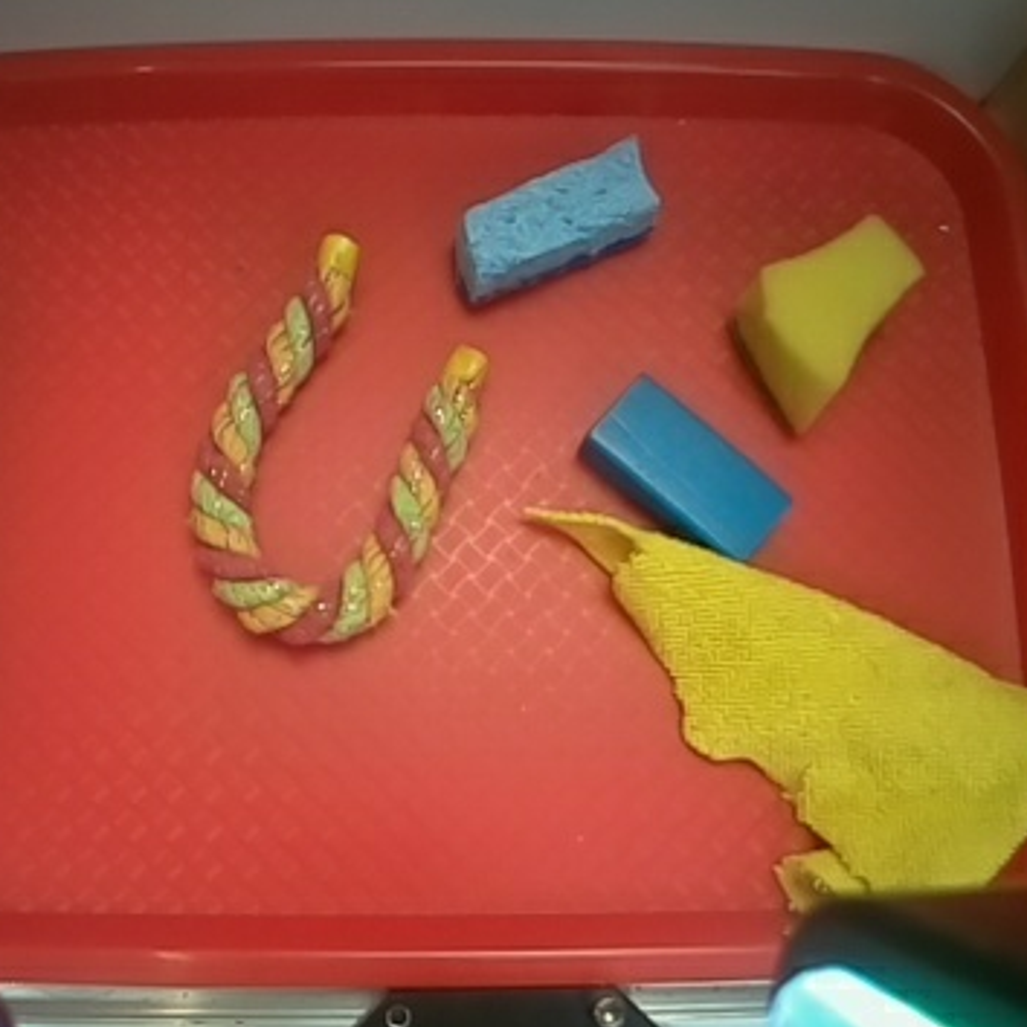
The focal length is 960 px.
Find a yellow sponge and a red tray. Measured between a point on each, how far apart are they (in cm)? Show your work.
Yellow sponge: at (825, 314), depth: about 27.9 cm
Red tray: at (62, 871), depth: about 27.6 cm
Gap across the image: about 27.8 cm
Depth gap = 27.9 - 27.6 = 0.3 cm
Straight-line distance = sqrt(gap across the image^2 + depth gap^2) = sqrt(27.8^2 + 0.3^2) = 27.8 cm
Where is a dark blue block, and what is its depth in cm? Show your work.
Location: (689, 468)
Edges: (608, 412), (766, 539)
Span in pixels = sqrt((766 - 608)^2 + (539 - 412)^2) = 203 px
Actual span: about 6.0 cm
Depth = focal length * actual span / span in pixels = 960 * 6.0 / 203 = 28.4 cm
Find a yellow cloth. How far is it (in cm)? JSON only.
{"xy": [863, 712], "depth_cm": 27.3}
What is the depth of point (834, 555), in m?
0.290
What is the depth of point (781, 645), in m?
0.275
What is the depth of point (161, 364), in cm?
29.4
